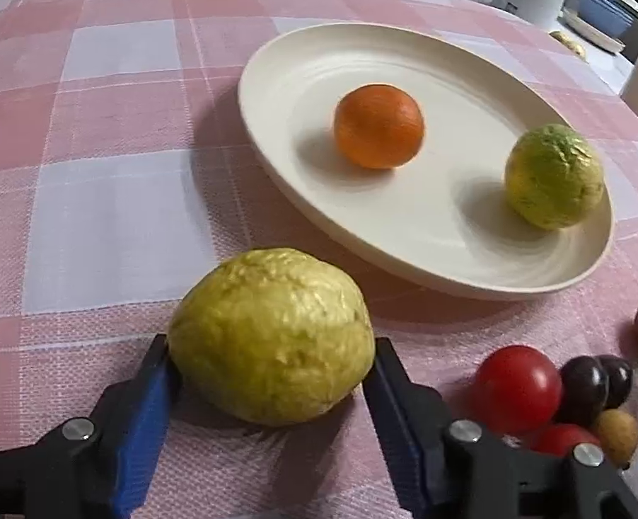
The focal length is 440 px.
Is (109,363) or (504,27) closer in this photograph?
(109,363)

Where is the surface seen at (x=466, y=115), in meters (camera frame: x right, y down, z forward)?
(0.108, -0.102, 0.290)

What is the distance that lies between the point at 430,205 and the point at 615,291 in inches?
5.25

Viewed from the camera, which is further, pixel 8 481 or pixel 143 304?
pixel 143 304

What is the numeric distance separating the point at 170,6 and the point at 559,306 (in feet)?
1.235

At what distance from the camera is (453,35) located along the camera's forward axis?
0.396m

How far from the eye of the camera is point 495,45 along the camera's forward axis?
41.6 cm

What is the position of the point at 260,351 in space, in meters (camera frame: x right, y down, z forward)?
(-0.014, 0.022, 0.104)

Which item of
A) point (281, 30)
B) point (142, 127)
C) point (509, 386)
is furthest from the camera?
point (281, 30)

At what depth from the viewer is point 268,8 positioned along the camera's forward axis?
348mm

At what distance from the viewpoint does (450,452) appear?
7.6cm

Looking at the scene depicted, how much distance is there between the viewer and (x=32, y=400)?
0.411ft

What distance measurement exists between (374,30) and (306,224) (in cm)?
18.4

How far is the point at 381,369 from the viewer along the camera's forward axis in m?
0.107

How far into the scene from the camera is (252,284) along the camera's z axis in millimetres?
110

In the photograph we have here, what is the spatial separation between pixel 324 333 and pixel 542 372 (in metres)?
0.092

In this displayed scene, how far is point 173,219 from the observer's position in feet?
0.615

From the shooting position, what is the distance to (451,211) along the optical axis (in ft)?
0.730

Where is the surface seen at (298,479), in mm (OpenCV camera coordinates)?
(-5, 74, 134)

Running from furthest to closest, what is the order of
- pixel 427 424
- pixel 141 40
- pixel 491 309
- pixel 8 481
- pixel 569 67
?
pixel 569 67
pixel 141 40
pixel 491 309
pixel 427 424
pixel 8 481

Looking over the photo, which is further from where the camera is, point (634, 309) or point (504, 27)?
point (504, 27)

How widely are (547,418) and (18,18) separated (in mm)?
476
